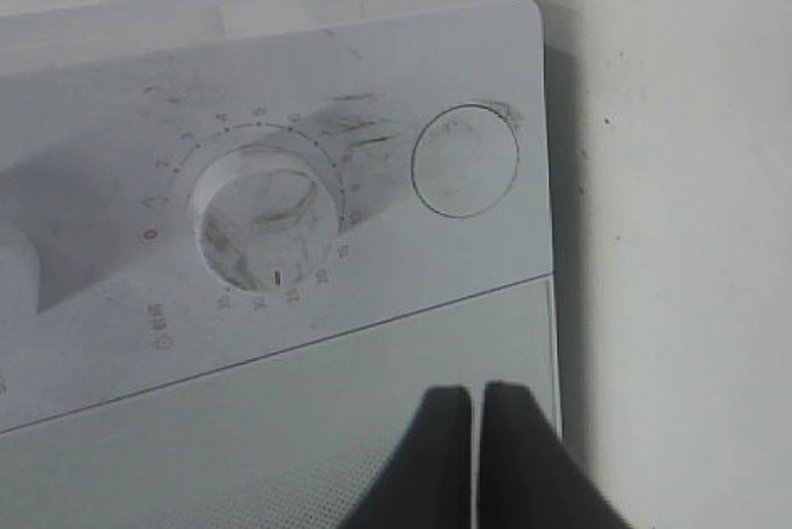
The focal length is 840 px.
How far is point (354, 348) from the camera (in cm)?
26.1
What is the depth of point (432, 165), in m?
0.250
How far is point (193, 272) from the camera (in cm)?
23.2
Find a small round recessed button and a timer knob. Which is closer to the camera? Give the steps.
Small round recessed button: at (465, 160), depth: about 25.3 cm
Timer knob: at (264, 212), depth: about 21.7 cm
Comparison: 21.7 < 25.3
Closer: timer knob
